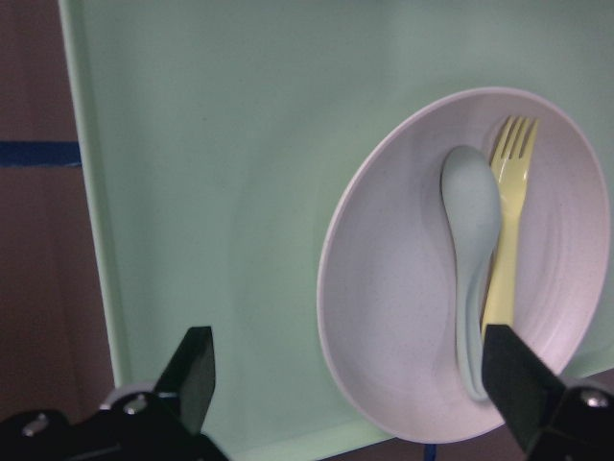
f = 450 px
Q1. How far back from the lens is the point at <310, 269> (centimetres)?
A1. 23.0

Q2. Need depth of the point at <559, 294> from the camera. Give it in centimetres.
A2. 29.1

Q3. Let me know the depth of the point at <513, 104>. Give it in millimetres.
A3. 230

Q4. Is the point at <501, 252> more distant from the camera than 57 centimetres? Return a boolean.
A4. False

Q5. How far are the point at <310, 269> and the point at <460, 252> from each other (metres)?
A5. 0.084

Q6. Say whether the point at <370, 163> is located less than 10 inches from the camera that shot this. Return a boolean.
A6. True

